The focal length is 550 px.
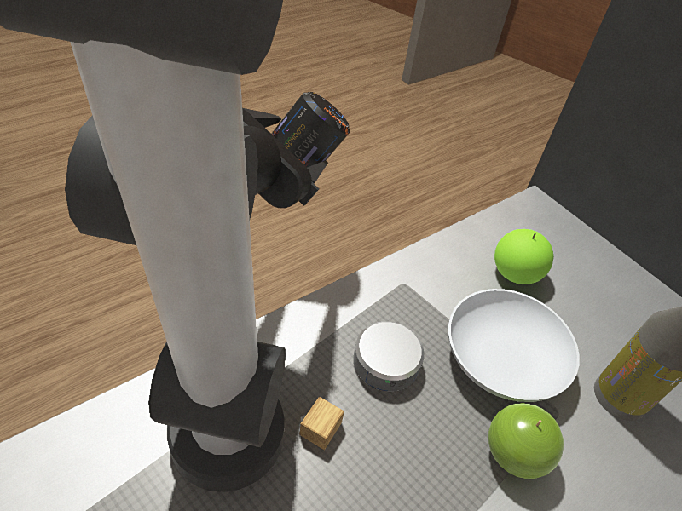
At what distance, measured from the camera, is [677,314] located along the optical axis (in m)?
0.584

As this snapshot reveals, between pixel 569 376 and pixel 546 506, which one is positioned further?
pixel 569 376

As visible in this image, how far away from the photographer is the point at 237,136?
0.289 meters

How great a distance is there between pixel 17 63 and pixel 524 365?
8.637 feet

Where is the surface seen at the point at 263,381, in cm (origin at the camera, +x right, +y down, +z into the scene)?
(-6.8, 11.2, 49.0)

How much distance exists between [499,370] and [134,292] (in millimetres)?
1291

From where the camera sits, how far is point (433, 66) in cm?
268.8

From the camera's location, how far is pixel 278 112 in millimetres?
2412

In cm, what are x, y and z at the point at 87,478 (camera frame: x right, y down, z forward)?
(-26.4, 23.2, 57.6)

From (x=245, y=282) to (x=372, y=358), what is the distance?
1.048 ft

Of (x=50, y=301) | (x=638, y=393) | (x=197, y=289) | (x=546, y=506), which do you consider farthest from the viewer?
(x=50, y=301)

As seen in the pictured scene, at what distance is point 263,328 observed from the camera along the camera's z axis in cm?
72.2

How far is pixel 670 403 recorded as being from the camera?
705mm

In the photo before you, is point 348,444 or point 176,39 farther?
point 348,444

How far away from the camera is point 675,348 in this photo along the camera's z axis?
22.91 inches

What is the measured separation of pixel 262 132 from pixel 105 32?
30.7 centimetres

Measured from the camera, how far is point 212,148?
0.275 meters

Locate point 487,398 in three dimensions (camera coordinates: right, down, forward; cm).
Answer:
(18.0, 17.6, 68.4)

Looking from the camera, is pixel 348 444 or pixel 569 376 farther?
pixel 569 376

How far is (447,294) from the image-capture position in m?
0.792

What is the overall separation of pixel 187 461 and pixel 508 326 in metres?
0.443

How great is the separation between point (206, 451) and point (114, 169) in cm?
37.4

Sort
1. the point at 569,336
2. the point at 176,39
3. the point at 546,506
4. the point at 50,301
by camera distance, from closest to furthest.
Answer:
the point at 176,39, the point at 546,506, the point at 569,336, the point at 50,301
